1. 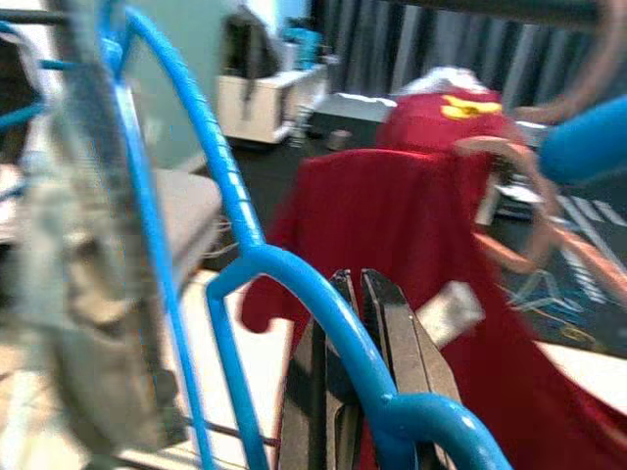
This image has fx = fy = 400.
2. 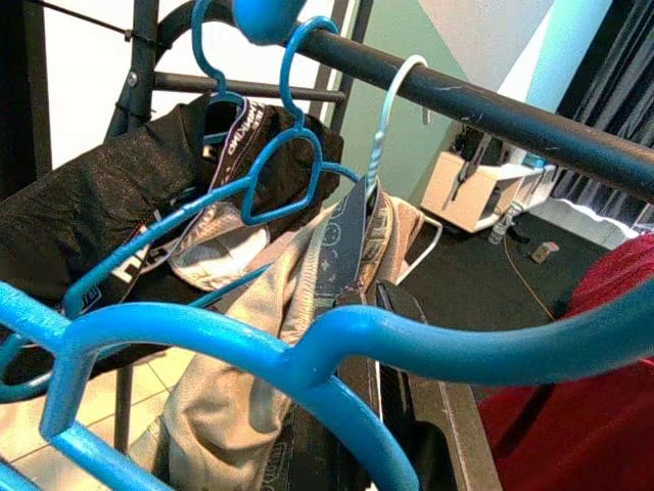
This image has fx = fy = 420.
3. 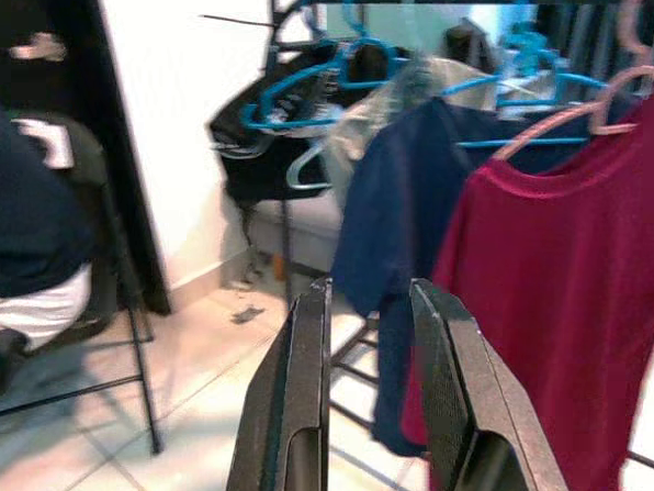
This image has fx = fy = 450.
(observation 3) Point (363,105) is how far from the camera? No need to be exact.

Around 45 centimetres.

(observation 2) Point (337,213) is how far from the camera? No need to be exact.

Around 18 centimetres.

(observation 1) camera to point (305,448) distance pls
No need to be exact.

I'd say 7 centimetres.

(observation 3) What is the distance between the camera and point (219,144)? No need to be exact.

Maybe 63 centimetres.

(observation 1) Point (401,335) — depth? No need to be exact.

The camera is 8 centimetres from point (401,335).

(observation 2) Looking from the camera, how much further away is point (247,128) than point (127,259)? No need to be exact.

Around 5 centimetres deeper.

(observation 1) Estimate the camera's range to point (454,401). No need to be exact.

The camera is 6 centimetres from point (454,401).

